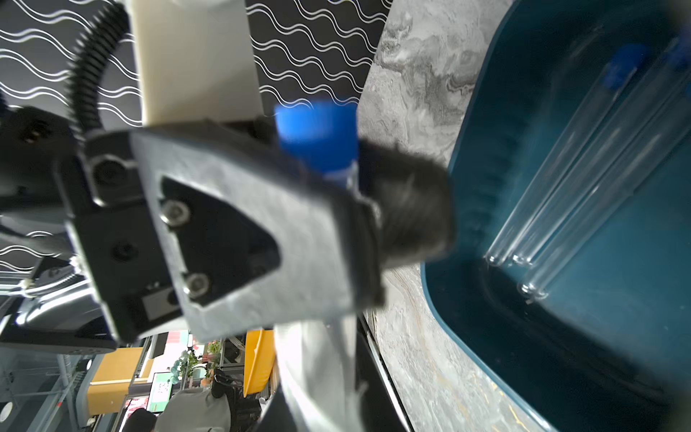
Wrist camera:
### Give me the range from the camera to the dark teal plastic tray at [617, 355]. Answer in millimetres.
145 millimetres

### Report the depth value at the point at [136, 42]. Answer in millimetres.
89 millimetres

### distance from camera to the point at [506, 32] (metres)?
0.176 metres

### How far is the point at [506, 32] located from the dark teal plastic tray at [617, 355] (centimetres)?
20.9 centimetres

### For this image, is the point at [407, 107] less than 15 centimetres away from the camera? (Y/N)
N

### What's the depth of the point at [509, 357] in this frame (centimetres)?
16.1 centimetres

